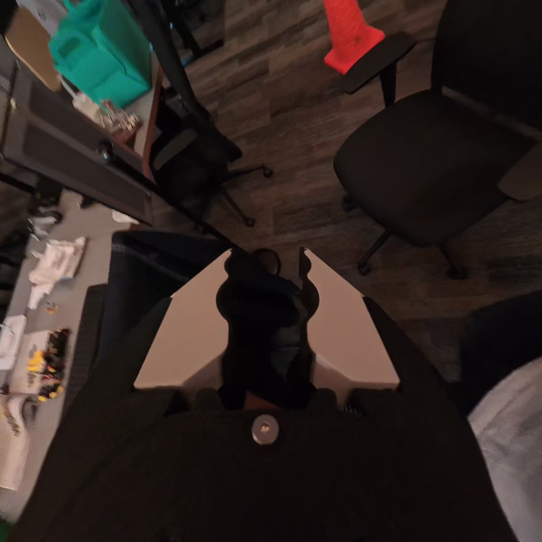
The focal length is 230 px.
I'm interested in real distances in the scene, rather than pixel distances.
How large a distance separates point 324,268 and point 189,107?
1211 mm

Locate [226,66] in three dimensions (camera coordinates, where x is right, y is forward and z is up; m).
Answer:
(-0.422, 2.144, 1.928)

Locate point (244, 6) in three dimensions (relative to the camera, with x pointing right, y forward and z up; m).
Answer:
(-0.266, 2.296, 2.675)

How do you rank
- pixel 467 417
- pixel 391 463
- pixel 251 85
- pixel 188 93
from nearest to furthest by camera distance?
pixel 391 463 → pixel 467 417 → pixel 188 93 → pixel 251 85

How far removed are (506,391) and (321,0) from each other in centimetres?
287.0

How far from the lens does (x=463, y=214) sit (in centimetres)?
65.0

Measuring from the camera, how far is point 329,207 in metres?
1.363

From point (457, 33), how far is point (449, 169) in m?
0.361

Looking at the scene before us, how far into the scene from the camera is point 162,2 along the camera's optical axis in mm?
2016

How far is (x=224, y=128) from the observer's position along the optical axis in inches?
75.51

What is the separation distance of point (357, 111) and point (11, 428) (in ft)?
7.519

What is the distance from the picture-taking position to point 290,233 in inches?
55.74

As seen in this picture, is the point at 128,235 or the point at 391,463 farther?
the point at 128,235

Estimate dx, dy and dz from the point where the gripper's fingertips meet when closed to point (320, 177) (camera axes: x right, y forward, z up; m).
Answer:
(0.313, 1.292, 0.576)

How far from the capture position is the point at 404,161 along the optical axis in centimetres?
74.8

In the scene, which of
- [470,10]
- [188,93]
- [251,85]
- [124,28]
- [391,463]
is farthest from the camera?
[251,85]

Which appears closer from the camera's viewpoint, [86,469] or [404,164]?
[86,469]

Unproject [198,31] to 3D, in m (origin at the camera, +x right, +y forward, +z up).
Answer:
(-0.806, 2.512, 2.642)

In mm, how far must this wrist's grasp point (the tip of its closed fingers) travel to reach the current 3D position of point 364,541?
131

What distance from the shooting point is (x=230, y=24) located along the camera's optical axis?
91.03 inches

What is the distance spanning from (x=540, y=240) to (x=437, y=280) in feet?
1.330

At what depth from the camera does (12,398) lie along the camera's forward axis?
0.845 meters

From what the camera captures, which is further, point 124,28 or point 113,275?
point 124,28

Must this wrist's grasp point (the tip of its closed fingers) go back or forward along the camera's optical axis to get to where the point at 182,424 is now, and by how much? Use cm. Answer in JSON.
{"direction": "back", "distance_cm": 10.2}

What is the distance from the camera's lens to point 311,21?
185.5 cm

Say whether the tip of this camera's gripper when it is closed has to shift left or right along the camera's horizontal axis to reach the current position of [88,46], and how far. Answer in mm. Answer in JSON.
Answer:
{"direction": "left", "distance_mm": 766}

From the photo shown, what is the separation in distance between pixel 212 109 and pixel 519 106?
2.098m
